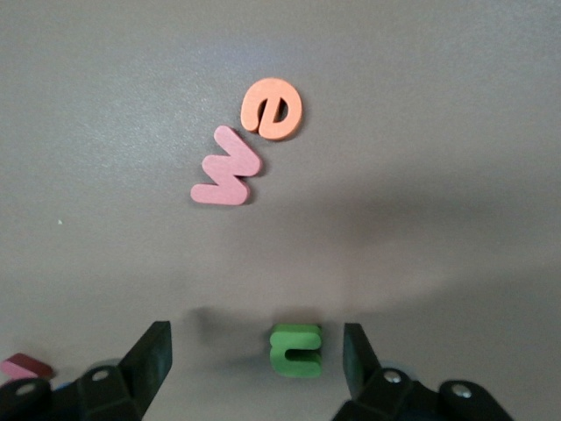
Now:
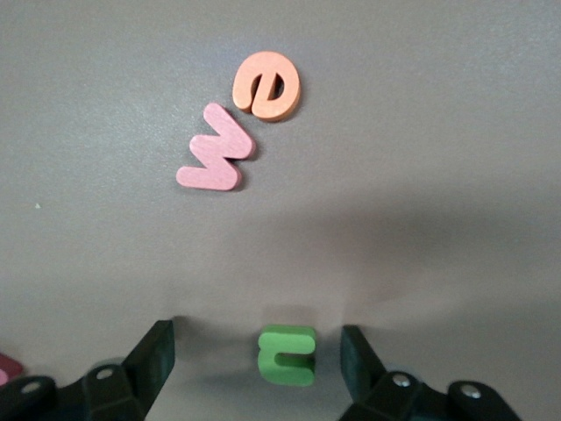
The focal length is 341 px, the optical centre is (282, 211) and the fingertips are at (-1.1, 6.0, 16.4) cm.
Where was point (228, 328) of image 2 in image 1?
[241, 327]
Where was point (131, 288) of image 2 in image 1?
[150, 294]
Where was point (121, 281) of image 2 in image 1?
[141, 289]
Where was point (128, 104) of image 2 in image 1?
[142, 126]
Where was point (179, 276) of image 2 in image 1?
[194, 283]
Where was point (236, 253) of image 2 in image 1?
[247, 260]
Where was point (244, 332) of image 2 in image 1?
[256, 331]
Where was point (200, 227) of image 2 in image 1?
[213, 238]
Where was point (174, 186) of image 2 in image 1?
[188, 201]
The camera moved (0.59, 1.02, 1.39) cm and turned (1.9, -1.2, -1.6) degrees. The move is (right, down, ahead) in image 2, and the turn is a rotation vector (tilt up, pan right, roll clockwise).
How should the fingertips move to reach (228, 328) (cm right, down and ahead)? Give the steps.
In image 1: (241, 327)
Lens distortion: small
Without the rotation = (241, 327) rotated by (-1.9, 1.2, 1.6) degrees = (244, 338)
Parallax in x = 244 - 228 = 16 px
Pixels from centre = 244 - 282 = -38 px
Depth = (focal length · move right - pixels from centre · move ahead) / parallax = (341 · 0.59 - (-38) · 1.39) / 16 = (201.19 - (-52.82)) / 16 = 254.01 / 16 = 15.9 cm
Right of the camera = (x - centre x) · depth / focal length = (228 - 282) · 15.9 / 341 = -2.5 cm
Down from the camera = (y - centre y) · depth / focal length = (328 - 211) · 15.9 / 341 = 5.5 cm
Offset = (right, down, depth) - fingertips = (-2.5, 5.5, 15.9) - (-1.1, 6.0, 16.4) = (-1.4, -0.5, -0.5) cm
Between the fingers? yes
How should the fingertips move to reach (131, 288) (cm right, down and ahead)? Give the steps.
In image 1: (150, 294)
Lens distortion: small
Without the rotation = (150, 294) rotated by (-1.9, 1.2, 1.6) degrees = (155, 302)
Parallax in x = 155 - 131 = 24 px
Pixels from centre = 155 - 282 = -127 px
Depth = (focal length · move right - pixels from centre · move ahead) / parallax = (341 · 0.59 - (-127) · 1.39) / 24 = (201.19 - (-176.53)) / 24 = 377.72 / 24 = 15.7 cm
Right of the camera = (x - centre x) · depth / focal length = (131 - 282) · 15.7 / 341 = -7.0 cm
Down from the camera = (y - centre y) · depth / focal length = (288 - 211) · 15.7 / 341 = 3.5 cm
Offset = (right, down, depth) - fingertips = (-7.0, 3.5, 15.7) - (-1.1, 6.0, 16.4) = (-5.9, -2.5, -0.7) cm
Between the fingers? no
